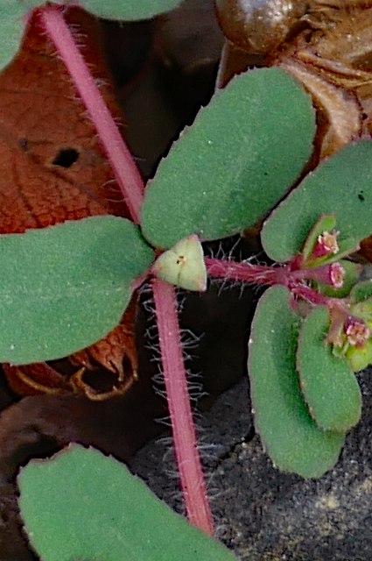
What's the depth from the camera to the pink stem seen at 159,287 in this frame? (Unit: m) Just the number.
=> 0.055
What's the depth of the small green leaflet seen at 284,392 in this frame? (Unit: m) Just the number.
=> 0.053
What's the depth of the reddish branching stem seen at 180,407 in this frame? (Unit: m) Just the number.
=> 0.055
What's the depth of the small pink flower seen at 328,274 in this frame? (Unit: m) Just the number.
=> 0.053
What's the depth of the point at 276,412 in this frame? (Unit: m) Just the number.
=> 0.052
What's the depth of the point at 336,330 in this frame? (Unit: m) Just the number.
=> 0.053
